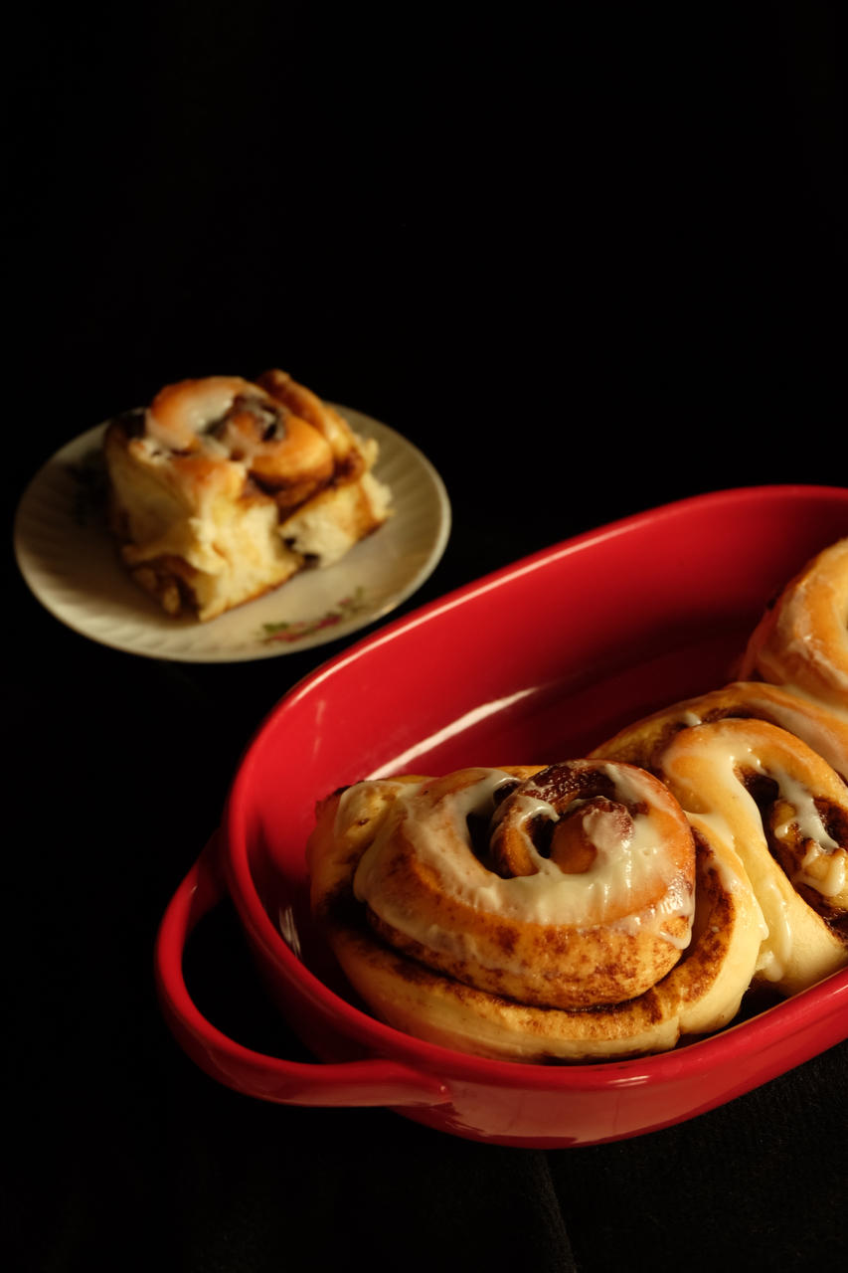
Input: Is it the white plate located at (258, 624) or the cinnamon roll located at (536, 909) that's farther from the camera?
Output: the white plate
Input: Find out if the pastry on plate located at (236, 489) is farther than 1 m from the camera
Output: nope
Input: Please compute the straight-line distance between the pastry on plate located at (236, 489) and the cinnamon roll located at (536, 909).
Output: 0.273 m
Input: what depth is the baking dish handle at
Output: 0.454 m
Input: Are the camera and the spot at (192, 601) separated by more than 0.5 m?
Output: yep
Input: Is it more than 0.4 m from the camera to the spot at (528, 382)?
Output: yep
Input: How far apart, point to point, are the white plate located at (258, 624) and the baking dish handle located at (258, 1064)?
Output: 0.264 m
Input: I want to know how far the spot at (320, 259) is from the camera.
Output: 0.844 m
